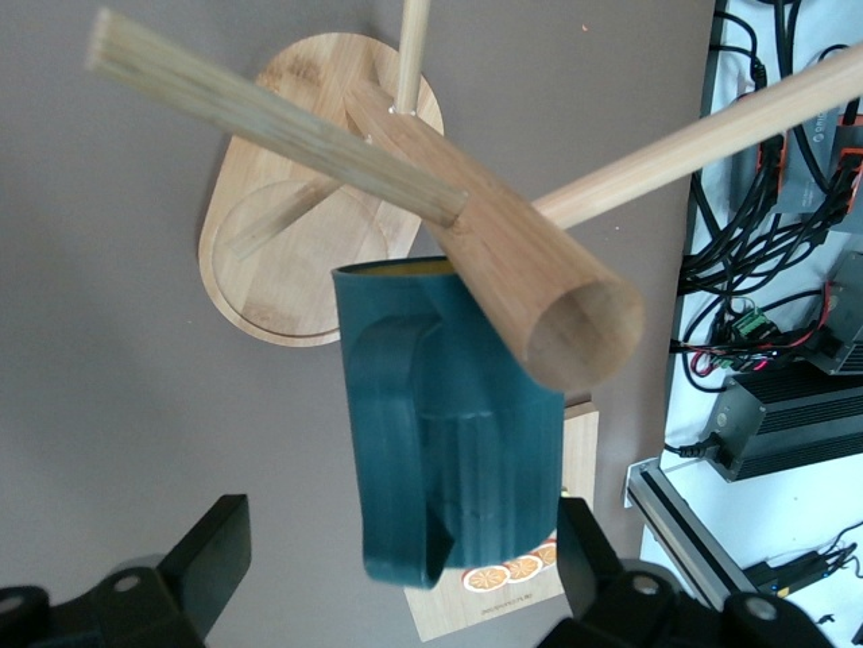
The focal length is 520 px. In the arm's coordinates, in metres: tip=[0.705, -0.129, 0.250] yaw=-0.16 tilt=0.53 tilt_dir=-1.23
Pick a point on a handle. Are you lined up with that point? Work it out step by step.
Handle: pixel (406, 540)
Going straight down, the gripper lands at: (402, 527)
Gap right in the picture ≈ -0.002 m
Gap up in the picture ≈ 0.016 m (as if seen from straight overhead; perspective puts the point's pixel below the landing spot)
Picture right, in the arm's axes = (cos(yaw), sin(yaw)) = (cos(-0.16), sin(-0.16)) = (0.987, -0.159)
Picture up, in the arm's axes = (-sin(yaw), cos(yaw)) = (0.159, 0.987)
Move = gap right * picture right + gap up * picture up = -0.002 * (0.987, -0.159) + 0.016 * (0.159, 0.987) = (0.001, 0.016) m
Goal = tip + move = (0.705, -0.129) + (0.001, 0.016) = (0.706, -0.113) m
Length of the move = sqrt(0.001^2 + 0.016^2) = 0.016 m
Lined up (within 0.02 m)? 0.016 < 0.02, so yes
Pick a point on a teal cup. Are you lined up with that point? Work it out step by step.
Teal cup: pixel (456, 432)
Going straight down, the gripper lands at: (402, 527)
Gap right in the picture ≈ 0.016 m
Gap up in the picture ≈ 0.040 m
Picture right, in the arm's axes = (cos(yaw), sin(yaw)) = (cos(-0.16), sin(-0.16)) = (0.987, -0.159)
Picture up, in the arm's axes = (-sin(yaw), cos(yaw)) = (0.159, 0.987)
Move = gap right * picture right + gap up * picture up = 0.016 * (0.987, -0.159) + 0.040 * (0.159, 0.987) = (0.022, 0.037) m
Goal = tip + move = (0.705, -0.129) + (0.022, 0.037) = (0.727, -0.092) m
Length of the move = sqrt(0.022^2 + 0.037^2) = 0.043 m
Lined up (within 0.02 m)? 0.043 >= 0.02, so no
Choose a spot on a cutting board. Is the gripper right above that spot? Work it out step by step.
Cutting board: pixel (274, 293)
Going straight down, the gripper lands at: (402, 527)
Gap right in the picture ≈ -0.039 m
Gap up in the picture ≈ -0.032 m (as if seen from straight overhead; perspective puts the point's pixel above the landing spot)
Picture right, in the arm's axes = (cos(yaw), sin(yaw)) = (cos(-0.16), sin(-0.16)) = (0.987, -0.159)
Picture up, in the arm's axes = (-sin(yaw), cos(yaw)) = (0.159, 0.987)
Move = gap right * picture right + gap up * picture up = -0.039 * (0.987, -0.159) + (-0.032) * (0.159, 0.987) = (-0.044, -0.025) m
Goal = tip + move = (0.705, -0.129) + (-0.044, -0.025) = (0.661, -0.154) m
Length of the move = sqrt((-0.044)^2 + (-0.025)^2) = 0.051 m
Lined up (within 0.02 m)? 0.051 >= 0.02, so no
